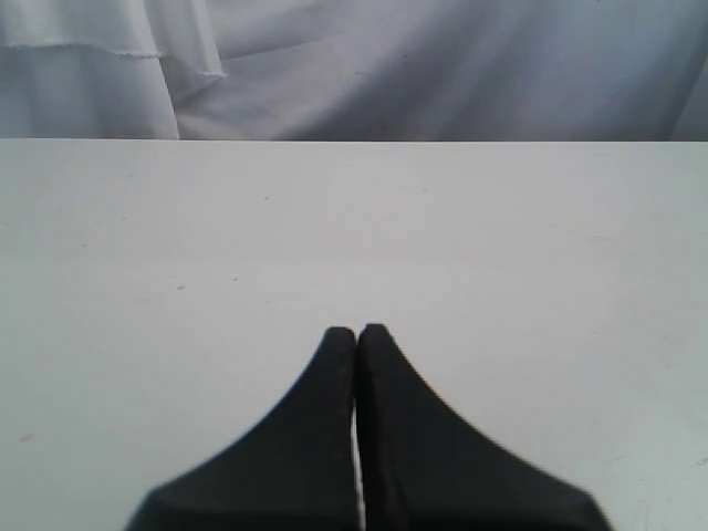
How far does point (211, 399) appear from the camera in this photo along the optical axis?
1.101 ft

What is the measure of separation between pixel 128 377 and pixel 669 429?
12.94 inches

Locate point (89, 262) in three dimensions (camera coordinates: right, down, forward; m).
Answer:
(-0.218, 0.018, 0.456)

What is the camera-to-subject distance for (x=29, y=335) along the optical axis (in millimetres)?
384

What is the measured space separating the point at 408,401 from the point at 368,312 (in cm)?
31.9

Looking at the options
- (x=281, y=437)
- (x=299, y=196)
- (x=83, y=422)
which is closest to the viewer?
(x=281, y=437)

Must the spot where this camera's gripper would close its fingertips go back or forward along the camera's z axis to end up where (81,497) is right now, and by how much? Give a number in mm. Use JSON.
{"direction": "forward", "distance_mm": 163}

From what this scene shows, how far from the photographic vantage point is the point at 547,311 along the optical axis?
0.404 m

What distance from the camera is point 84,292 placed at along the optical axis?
0.424 m

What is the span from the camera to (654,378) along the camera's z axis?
35.0 centimetres

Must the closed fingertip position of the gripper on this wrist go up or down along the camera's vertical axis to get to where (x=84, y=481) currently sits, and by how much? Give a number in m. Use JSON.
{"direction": "down", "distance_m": 0.095}

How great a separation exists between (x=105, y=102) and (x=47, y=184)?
27.7 cm

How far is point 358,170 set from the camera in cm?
60.1

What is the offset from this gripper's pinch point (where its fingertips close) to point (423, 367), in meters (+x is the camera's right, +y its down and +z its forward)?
(0.045, 0.051, 0.238)

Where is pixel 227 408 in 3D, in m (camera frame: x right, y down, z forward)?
(-0.075, 0.101, 0.329)

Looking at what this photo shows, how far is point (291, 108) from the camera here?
34.37 inches

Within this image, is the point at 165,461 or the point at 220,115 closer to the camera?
the point at 165,461

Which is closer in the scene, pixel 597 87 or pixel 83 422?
pixel 83 422

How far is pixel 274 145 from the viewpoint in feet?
2.165

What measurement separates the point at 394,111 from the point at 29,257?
0.580 metres

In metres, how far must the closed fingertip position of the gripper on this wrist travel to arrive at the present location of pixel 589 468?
0.236

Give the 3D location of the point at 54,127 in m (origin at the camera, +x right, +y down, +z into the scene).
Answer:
(-0.438, -0.167, 0.811)

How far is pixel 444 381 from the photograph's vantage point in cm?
34.7

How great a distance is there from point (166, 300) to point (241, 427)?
0.138 m

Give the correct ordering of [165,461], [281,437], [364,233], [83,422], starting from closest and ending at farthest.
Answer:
1. [281,437]
2. [165,461]
3. [83,422]
4. [364,233]

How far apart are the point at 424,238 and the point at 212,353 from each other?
0.212m

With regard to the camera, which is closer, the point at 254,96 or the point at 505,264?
the point at 505,264
